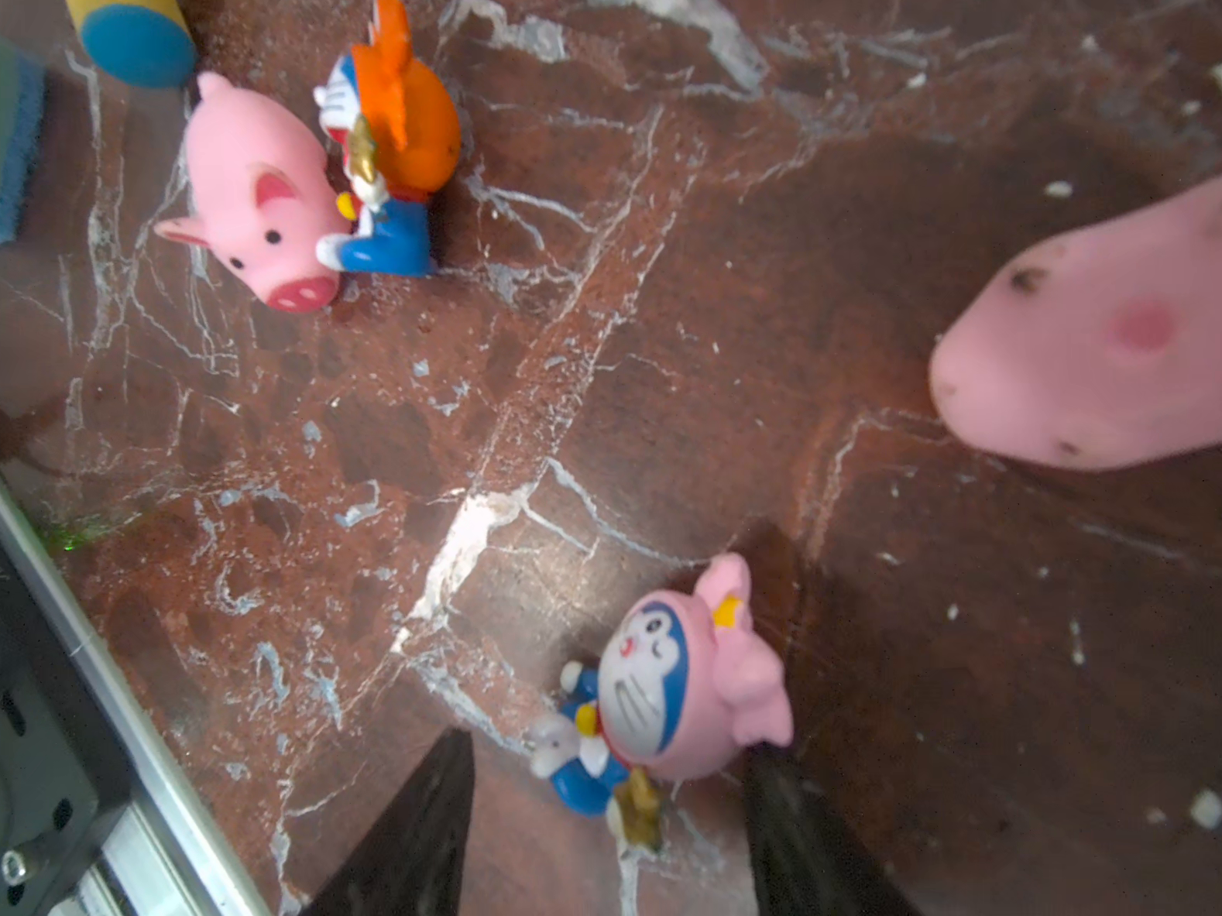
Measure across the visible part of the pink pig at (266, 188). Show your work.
True size ≈ 3.9 cm
Opposite edges: (240, 278), (289, 110)
Size in pixels = √((289 − 240)² + (278 − 110)²) = 175 px
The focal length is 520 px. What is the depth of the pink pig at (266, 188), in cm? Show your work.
Depth = focal length × true size ÷ size in pixels = 520 × 3.9 ÷ 175 = 11.6 cm
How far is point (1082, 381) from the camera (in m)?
0.069
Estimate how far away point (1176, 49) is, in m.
0.085
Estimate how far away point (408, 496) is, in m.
0.132
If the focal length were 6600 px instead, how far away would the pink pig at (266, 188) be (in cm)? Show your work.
Depth = focal length × true size ÷ size in pixels = 6600 × 3.9 ÷ 175 = 147.1 cm
